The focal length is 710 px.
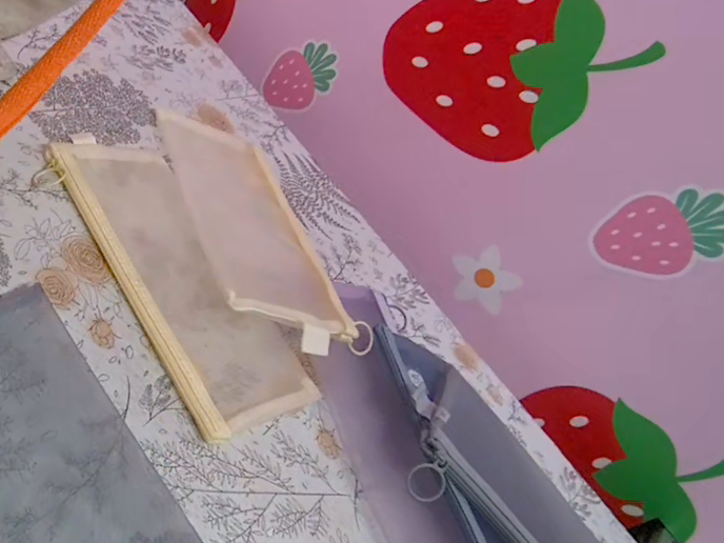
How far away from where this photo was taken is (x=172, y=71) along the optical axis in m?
0.670

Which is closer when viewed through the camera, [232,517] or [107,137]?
[232,517]

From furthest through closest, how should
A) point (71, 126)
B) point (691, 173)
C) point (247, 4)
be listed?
point (247, 4)
point (691, 173)
point (71, 126)

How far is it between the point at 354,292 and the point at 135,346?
222 mm

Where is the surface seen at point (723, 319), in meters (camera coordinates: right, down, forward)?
(0.264, 0.034, 0.719)

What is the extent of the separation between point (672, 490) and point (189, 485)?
499 mm

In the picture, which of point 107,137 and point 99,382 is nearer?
point 99,382

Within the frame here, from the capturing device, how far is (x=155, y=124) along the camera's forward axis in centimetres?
58.9

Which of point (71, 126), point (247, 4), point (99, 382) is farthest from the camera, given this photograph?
point (247, 4)

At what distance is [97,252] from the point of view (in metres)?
0.443

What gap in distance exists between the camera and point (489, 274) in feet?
2.549

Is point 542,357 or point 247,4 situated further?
point 247,4

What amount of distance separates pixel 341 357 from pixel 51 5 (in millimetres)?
325

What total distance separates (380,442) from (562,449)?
31.2 cm

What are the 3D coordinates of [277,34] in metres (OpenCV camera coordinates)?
(-0.095, -0.251, 0.819)

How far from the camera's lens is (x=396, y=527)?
479 millimetres

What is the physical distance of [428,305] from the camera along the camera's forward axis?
2.361ft

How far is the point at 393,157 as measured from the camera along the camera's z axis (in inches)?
31.23

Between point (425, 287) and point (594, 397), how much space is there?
0.165 m

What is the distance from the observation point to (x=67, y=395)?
0.354 m

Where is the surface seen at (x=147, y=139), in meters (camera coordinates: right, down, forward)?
(-0.171, -0.102, 0.565)

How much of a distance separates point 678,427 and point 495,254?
19.1 centimetres

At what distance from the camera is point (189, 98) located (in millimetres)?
662
